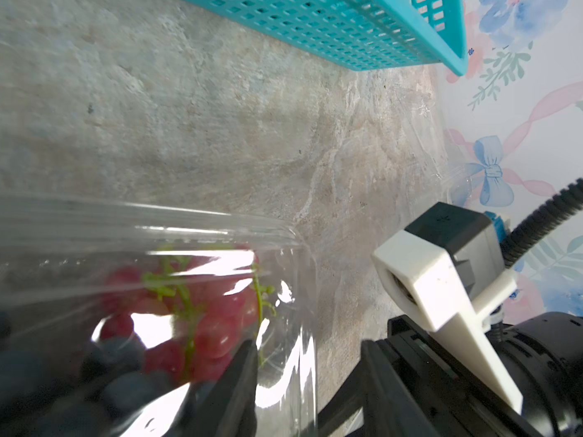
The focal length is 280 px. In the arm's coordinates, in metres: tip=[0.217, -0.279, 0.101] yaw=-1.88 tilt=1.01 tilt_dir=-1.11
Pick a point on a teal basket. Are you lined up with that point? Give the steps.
Teal basket: at (342, 3)
Going straight down, the gripper lands at: (186, 310)
Error right in the image ~ 0.036 m
Error up in the image ~ 0.154 m
Image right, in the arm's axes = (cos(yaw), sin(yaw)) = (cos(-1.88), sin(-1.88)) = (-0.304, -0.953)
Image up, in the arm's axes = (-sin(yaw), cos(yaw)) = (0.953, -0.304)
Move = error right * image right + error up * image up = 0.036 * (-0.304, -0.953) + 0.154 * (0.953, -0.304) = (0.136, -0.081) m
New position = tip + move = (0.217, -0.279) + (0.136, -0.081) = (0.353, -0.360) m
Distance to move = sqrt(0.136**2 + (-0.081)**2) = 0.158 m
Lined up (within 0.02 m)? 0.158 >= 0.02, so no
